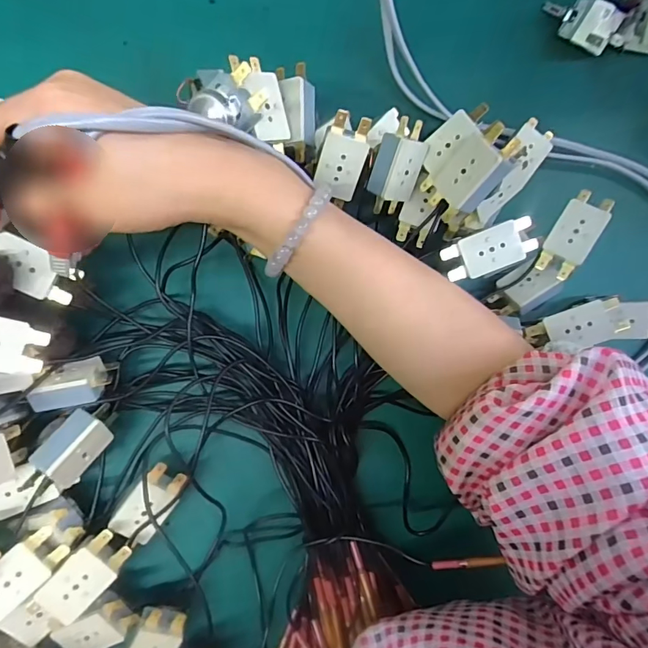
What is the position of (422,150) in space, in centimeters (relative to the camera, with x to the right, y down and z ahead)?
(6.3, -11.1, 29.3)

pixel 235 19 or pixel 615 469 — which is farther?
pixel 235 19

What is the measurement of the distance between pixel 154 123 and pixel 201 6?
20.2 centimetres

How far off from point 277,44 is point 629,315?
32.6 centimetres

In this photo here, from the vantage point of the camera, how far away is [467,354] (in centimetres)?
26.2

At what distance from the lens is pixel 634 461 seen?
19.1cm

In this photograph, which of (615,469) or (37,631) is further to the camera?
(37,631)

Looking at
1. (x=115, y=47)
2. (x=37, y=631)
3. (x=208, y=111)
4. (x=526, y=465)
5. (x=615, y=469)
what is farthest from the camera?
(x=115, y=47)

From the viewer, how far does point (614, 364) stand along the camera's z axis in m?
0.21

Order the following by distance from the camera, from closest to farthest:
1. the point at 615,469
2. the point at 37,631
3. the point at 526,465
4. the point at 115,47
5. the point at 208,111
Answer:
the point at 615,469 < the point at 526,465 < the point at 208,111 < the point at 37,631 < the point at 115,47

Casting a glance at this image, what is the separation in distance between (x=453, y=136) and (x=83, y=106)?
207 mm

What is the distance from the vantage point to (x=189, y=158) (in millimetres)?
207

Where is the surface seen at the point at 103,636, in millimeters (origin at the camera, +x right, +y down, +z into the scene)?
(-133, 188, 276)

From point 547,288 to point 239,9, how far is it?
0.996 ft

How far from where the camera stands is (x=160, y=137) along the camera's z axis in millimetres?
201

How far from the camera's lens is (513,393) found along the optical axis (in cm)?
22.7

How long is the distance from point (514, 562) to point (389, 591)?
108 millimetres

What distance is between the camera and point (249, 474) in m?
0.32

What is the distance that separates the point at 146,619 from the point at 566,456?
0.26 metres

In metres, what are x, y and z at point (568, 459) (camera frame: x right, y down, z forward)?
(0.109, 0.060, 0.204)

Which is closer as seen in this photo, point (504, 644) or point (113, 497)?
point (504, 644)

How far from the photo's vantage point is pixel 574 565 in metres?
0.20

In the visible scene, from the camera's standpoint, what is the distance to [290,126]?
282 mm
